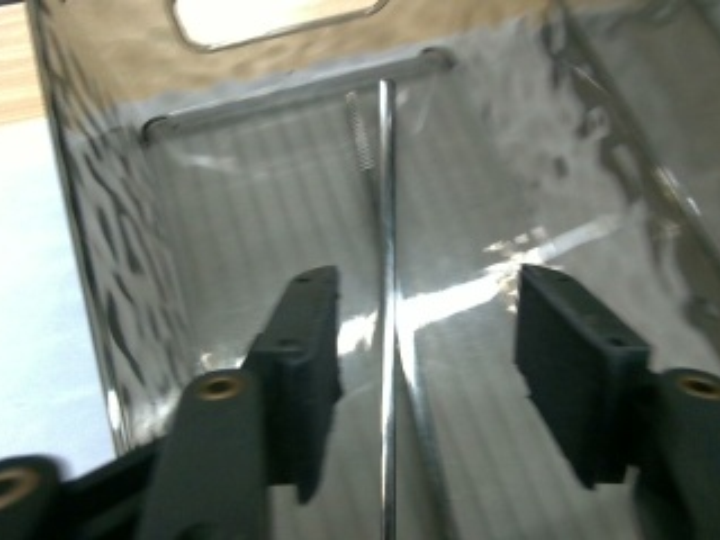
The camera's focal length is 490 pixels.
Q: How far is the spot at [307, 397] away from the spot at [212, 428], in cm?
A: The distance is about 1.6 cm.
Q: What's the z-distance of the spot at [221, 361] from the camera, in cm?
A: Close to 18.4 cm.
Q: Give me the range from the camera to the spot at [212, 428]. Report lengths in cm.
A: 6.1 cm.
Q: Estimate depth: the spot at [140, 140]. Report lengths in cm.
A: Roughly 21.3 cm from the viewpoint.
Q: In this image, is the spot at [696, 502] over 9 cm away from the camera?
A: no
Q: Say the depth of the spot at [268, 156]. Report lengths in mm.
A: About 215 mm from the camera.
